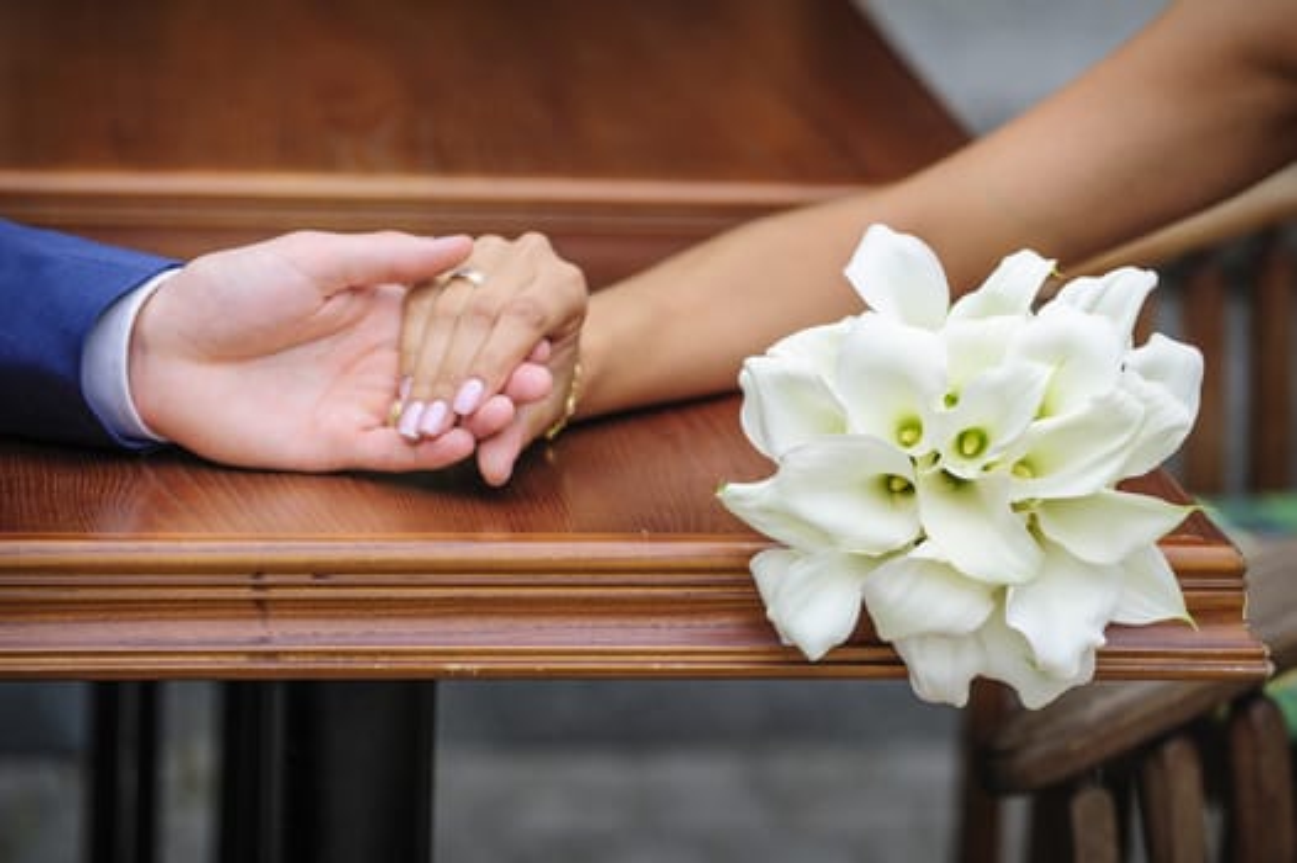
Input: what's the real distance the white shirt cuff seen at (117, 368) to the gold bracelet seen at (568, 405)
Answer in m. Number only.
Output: 0.204
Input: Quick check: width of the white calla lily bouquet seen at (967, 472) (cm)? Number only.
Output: 18.9
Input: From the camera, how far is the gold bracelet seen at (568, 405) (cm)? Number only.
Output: 162.0
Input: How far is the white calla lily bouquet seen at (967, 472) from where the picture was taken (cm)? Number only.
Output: 135.4
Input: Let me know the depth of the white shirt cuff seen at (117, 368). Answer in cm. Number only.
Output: 154.8
